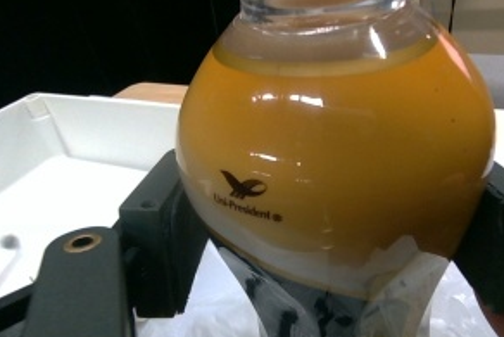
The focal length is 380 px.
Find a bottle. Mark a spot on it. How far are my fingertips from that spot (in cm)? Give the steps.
Where the fingertips would meet: pixel (329, 177), depth ≈ 11.2 cm
Bottle: pixel (333, 142), depth ≈ 6.0 cm
Ahead = object depth - fingertip depth = 6.0 - 11.2 = -5.2 cm
Right of the fingertips ≈ -0.3 cm
Down from the fingertips ≈ -0.9 cm
Total distance = sqrt(ahead^2 + right^2 + down^2) = sqrt((-5.2)^2 + (-0.3)^2 + (-0.9)^2) = 5.3 cm
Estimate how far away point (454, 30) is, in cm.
138.7
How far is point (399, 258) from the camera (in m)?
0.068
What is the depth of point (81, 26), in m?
1.236
